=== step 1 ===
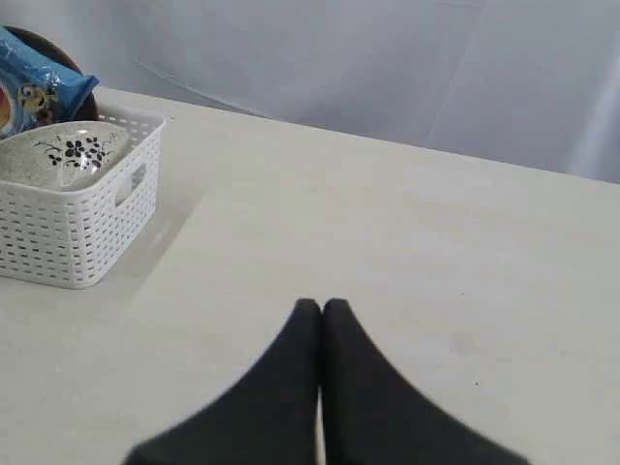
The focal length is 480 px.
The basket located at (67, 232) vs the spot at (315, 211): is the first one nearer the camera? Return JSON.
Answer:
{"value": true}
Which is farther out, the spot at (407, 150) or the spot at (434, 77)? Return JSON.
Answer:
{"value": "spot at (434, 77)"}
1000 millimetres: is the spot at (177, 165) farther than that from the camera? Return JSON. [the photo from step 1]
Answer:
{"value": false}
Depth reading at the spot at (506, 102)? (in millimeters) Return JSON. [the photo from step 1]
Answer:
{"value_mm": 847}
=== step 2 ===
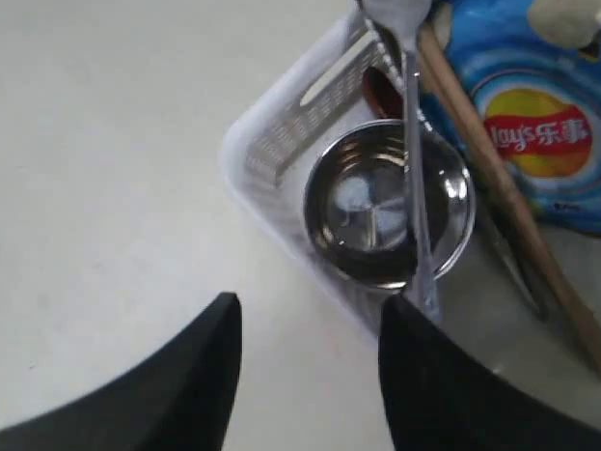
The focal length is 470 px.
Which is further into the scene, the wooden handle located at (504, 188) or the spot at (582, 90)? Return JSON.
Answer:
{"value": "wooden handle located at (504, 188)"}
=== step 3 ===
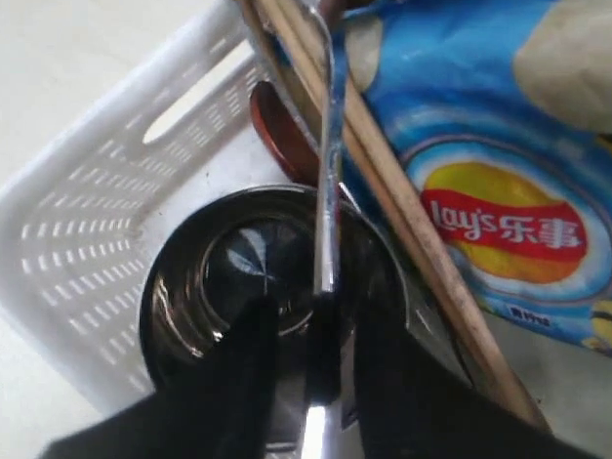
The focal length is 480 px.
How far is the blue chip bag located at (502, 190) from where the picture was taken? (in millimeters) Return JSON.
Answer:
{"value_mm": 108}
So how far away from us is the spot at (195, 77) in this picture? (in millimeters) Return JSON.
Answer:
{"value_mm": 122}
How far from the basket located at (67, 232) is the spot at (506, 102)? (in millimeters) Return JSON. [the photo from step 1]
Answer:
{"value_mm": 759}
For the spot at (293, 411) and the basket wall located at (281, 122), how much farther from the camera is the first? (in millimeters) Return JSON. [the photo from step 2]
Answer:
{"value_mm": 57}
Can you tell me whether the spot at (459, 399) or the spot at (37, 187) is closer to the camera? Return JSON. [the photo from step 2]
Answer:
{"value": "spot at (459, 399)"}
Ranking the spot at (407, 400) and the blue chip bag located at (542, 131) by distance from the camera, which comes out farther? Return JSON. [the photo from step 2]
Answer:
{"value": "blue chip bag located at (542, 131)"}
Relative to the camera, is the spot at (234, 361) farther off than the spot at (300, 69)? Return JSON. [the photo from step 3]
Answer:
{"value": false}
